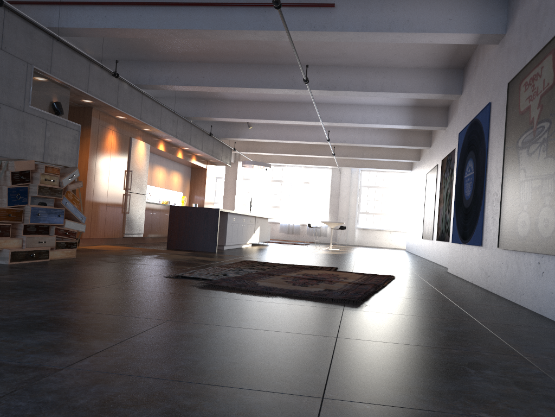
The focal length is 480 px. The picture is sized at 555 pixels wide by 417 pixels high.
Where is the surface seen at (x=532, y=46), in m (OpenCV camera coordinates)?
(2.62, -1.93, 5.36)

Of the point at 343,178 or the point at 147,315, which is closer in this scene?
the point at 147,315

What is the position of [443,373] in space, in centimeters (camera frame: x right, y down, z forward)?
(72, 76, 236)

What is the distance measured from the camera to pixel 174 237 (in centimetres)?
1063

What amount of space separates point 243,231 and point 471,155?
22.9 ft

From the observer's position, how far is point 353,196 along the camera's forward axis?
2380cm

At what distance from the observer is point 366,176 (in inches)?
946

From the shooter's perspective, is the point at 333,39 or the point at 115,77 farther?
the point at 115,77

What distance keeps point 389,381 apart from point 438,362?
0.51 meters

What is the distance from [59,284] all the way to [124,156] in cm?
688

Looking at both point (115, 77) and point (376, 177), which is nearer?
point (115, 77)

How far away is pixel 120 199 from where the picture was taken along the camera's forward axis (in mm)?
10655

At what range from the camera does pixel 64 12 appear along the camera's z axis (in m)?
7.36

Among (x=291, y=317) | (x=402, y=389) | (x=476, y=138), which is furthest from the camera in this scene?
(x=476, y=138)

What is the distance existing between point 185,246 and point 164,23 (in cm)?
495

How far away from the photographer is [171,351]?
2.41 m

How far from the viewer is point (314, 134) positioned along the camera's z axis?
51.1 ft

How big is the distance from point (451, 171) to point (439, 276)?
3.70 m

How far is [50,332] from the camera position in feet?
8.57

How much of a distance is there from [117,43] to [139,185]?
130 inches

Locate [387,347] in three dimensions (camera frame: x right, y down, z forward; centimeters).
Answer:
(52, 75, 281)

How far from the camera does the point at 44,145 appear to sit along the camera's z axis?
23.9 ft

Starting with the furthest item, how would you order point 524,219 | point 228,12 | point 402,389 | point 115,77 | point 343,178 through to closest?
point 343,178, point 115,77, point 228,12, point 524,219, point 402,389
